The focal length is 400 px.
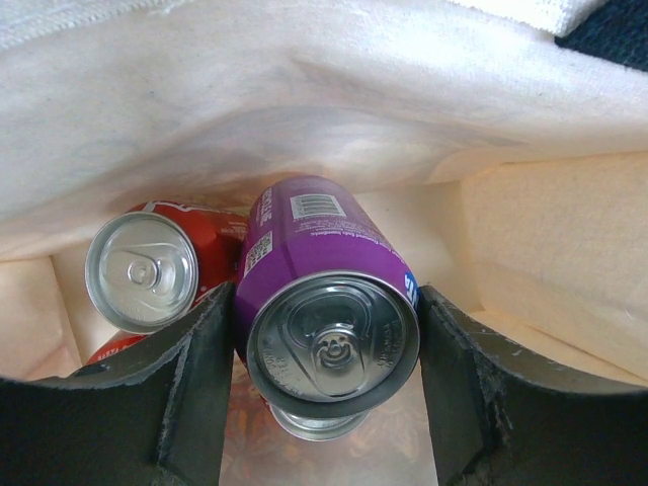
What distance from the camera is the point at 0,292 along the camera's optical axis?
211 millimetres

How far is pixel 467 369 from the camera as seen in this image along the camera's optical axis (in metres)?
0.09

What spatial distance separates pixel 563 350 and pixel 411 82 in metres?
0.18

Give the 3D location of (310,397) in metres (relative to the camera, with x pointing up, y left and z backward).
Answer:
(-0.048, 0.006, -0.123)

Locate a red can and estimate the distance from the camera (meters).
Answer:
(142, 272), 0.171 meters

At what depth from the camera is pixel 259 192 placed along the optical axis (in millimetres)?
251

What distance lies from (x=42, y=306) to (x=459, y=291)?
0.909 feet

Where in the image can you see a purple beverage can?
(324, 294)

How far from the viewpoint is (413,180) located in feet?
0.89

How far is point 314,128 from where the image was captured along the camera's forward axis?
166mm

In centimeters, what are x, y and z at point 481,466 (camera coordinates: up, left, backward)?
(-4.6, -3.1, -8.0)

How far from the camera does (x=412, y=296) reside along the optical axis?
0.12 metres

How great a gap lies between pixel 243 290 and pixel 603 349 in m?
0.17

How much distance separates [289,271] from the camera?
115 mm

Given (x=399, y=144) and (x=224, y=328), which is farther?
(x=399, y=144)

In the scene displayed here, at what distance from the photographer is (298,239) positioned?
12.5cm

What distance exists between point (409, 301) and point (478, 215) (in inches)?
6.49

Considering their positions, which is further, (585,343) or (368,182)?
(368,182)

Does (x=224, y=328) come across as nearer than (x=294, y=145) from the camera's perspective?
Yes

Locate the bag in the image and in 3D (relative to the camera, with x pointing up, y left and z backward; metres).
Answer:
(304, 122), at (0.049, 0.010, -0.158)
